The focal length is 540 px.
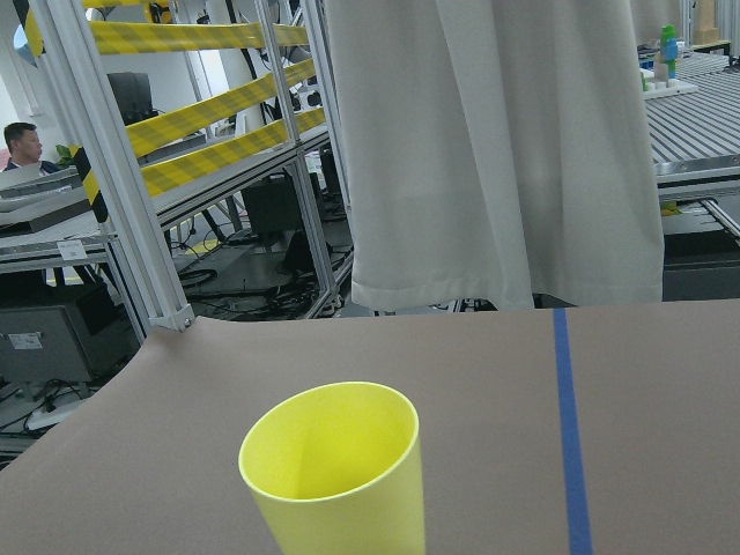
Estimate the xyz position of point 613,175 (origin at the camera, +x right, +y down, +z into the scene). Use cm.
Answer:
(40.9, -17.6, 90.1)

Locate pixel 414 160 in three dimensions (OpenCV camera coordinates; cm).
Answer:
(8.7, -23.5, 105.4)

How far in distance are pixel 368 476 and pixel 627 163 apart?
31.53 inches

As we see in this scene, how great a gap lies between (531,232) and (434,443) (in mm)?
790

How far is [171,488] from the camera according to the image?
1.153 feet

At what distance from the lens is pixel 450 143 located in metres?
1.027

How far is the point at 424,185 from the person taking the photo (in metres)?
1.063

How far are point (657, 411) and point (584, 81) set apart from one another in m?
0.707

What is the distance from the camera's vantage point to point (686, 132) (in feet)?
3.690

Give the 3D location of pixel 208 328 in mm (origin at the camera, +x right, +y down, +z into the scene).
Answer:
(-168, 52, 561)

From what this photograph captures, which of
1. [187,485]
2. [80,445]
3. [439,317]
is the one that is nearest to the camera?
[187,485]

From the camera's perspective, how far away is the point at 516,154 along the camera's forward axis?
1015mm

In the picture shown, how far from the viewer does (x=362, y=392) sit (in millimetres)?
257

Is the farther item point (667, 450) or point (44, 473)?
point (44, 473)

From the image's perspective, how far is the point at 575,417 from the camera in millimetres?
336

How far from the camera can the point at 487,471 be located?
1.017ft

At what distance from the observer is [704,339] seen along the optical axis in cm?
38.4

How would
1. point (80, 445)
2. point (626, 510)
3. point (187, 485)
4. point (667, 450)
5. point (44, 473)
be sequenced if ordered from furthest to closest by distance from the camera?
point (80, 445) → point (44, 473) → point (187, 485) → point (667, 450) → point (626, 510)

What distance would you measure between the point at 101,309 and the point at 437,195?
1.504 meters

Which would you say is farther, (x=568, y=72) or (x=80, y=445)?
(x=568, y=72)

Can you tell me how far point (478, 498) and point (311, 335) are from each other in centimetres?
25.6

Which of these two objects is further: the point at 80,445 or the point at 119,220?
the point at 119,220

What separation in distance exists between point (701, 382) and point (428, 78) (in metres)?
0.797
